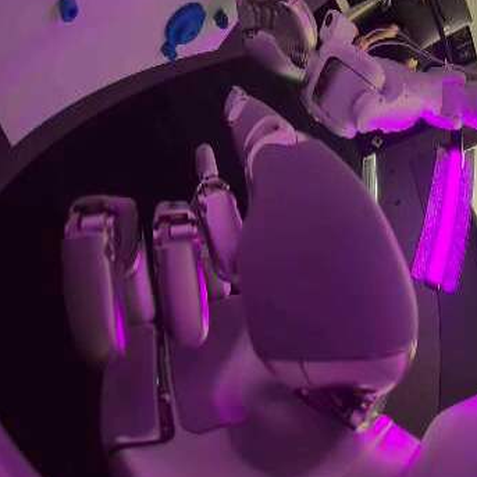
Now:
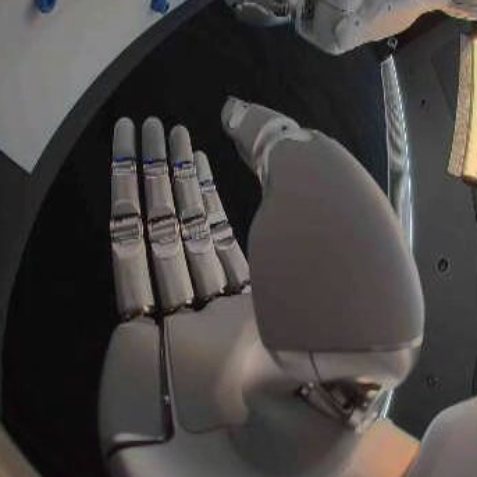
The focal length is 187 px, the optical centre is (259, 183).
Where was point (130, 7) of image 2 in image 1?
[142, 43]
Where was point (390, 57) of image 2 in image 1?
[372, 155]
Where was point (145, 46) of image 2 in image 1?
[148, 81]
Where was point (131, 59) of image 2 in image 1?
[132, 87]
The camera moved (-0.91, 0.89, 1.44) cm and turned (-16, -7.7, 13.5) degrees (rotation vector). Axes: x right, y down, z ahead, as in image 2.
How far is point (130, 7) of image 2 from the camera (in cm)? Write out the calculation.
Match in image 1: (142, 43)
Lens distortion: too large to triangulate
Estimated depth ≈ 15.3 cm
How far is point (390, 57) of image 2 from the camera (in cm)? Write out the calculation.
Match in image 1: (372, 155)
Lens distortion: too large to triangulate
Estimated depth ≈ 223.5 cm
